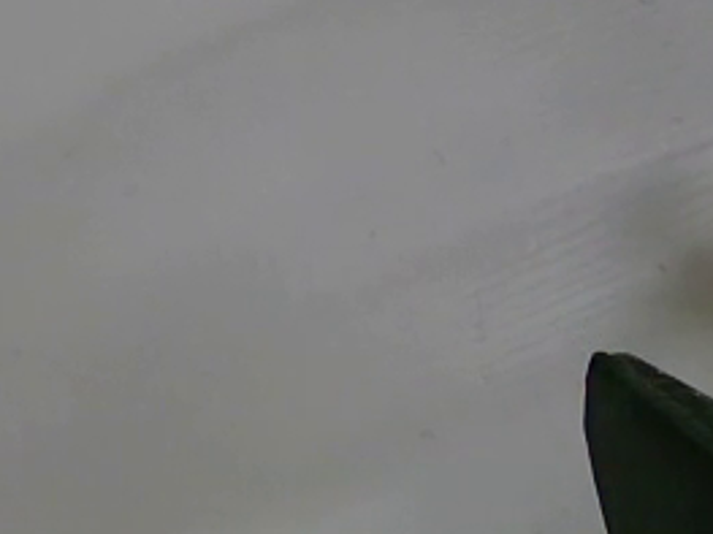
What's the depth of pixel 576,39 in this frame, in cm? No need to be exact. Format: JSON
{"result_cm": 36}
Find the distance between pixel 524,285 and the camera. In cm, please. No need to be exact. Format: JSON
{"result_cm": 34}
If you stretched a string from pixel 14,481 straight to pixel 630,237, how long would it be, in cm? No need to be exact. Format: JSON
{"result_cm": 22}
